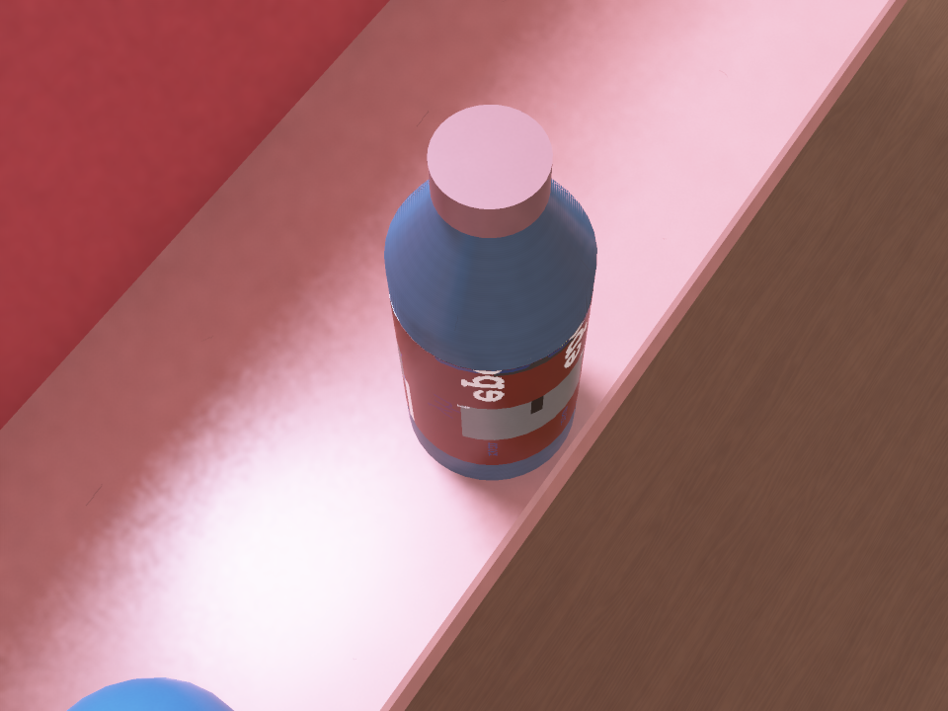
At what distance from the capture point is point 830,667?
1181mm

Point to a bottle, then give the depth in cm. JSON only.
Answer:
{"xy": [491, 296], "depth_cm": 31.4}

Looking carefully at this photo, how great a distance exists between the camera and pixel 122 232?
16.83 inches

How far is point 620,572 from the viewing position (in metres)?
1.223

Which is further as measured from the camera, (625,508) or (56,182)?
(625,508)

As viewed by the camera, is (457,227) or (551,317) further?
(551,317)

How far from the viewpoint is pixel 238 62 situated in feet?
1.423

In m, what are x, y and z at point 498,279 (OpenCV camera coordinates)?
(0.006, -0.019, 0.311)

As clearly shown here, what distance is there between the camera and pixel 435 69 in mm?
490

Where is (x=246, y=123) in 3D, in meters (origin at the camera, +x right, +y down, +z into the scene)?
(-0.085, -0.086, 0.460)

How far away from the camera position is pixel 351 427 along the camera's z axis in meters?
0.425

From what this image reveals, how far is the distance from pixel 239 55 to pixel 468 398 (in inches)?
6.35

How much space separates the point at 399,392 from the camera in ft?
1.411

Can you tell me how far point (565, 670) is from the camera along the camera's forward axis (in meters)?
1.183

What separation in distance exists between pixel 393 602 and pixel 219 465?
0.252 ft

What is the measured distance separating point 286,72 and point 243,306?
92mm

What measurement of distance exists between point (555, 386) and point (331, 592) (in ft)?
0.343

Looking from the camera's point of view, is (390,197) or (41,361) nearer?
(41,361)
